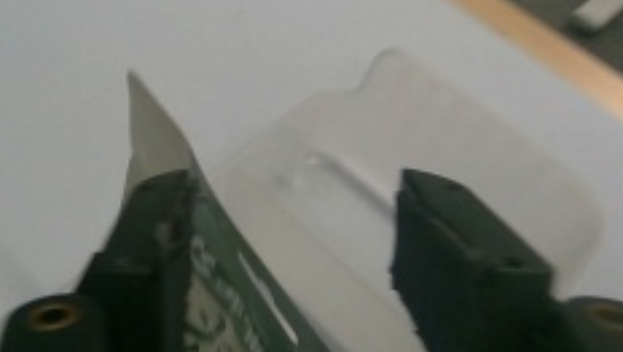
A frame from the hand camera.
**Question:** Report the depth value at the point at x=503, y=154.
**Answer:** Approximately 29.1cm.

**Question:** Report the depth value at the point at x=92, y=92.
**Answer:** Approximately 35.6cm.

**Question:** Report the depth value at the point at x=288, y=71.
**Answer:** Approximately 39.2cm.

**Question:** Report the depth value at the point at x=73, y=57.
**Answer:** Approximately 36.7cm.

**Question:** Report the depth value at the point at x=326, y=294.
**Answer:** Approximately 31.6cm.

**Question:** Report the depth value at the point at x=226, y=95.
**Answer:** Approximately 37.3cm.

